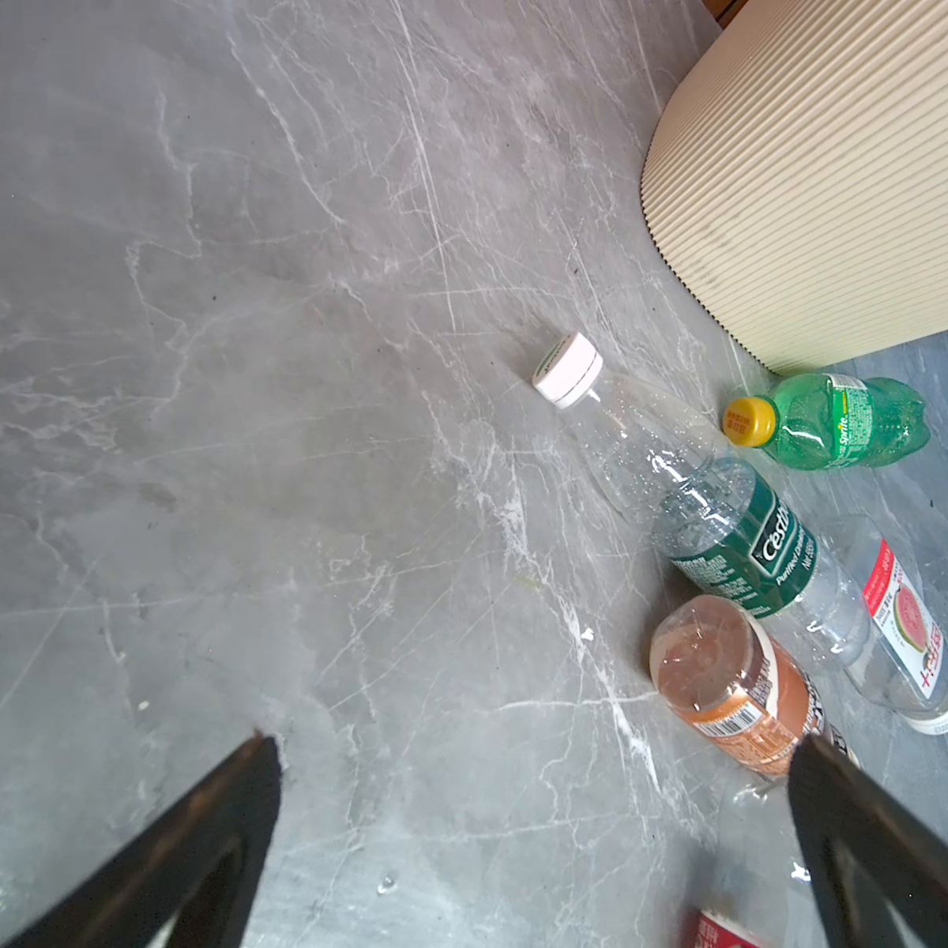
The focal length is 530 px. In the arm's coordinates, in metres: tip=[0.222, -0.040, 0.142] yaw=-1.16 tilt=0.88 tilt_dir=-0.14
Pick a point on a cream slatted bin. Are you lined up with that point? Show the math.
Cream slatted bin: at (916, 166)
Going straight down, the gripper lands at: (341, 686)
Offset right in the image ≈ 0.208 m
Offset up in the image ≈ 0.215 m
Image right, in the arm's axes = (cos(yaw), sin(yaw)) = (cos(-1.16), sin(-1.16)) = (0.399, -0.917)
Image up, in the arm's axes = (-sin(yaw), cos(yaw)) = (0.917, 0.399)
Move = offset right * image right + offset up * image up = 0.208 * (0.399, -0.917) + 0.215 * (0.917, 0.399) = (0.280, -0.105) m
Goal = tip + move = (0.222, -0.040) + (0.280, -0.105) = (0.502, -0.145) m
Distance to move = sqrt(0.280^2 + (-0.105)^2) = 0.299 m
Lined up (within 0.02 m)? 0.299 >= 0.02, so no
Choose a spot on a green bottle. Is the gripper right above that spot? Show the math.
Green bottle: at (826, 423)
Going straight down, the gripper lands at: (341, 686)
Offset right in the image ≈ 0.281 m
Offset up in the image ≈ 0.136 m
Image right, in the arm's axes = (cos(yaw), sin(yaw)) = (cos(-1.16), sin(-1.16)) = (0.399, -0.917)
Image up, in the arm's axes = (-sin(yaw), cos(yaw)) = (0.917, 0.399)
Move = offset right * image right + offset up * image up = 0.281 * (0.399, -0.917) + 0.136 * (0.917, 0.399) = (0.237, -0.203) m
Goal = tip + move = (0.222, -0.040) + (0.237, -0.203) = (0.459, -0.243) m
Distance to move = sqrt(0.237^2 + (-0.203)^2) = 0.312 m
Lined up (within 0.02 m)? 0.312 >= 0.02, so no
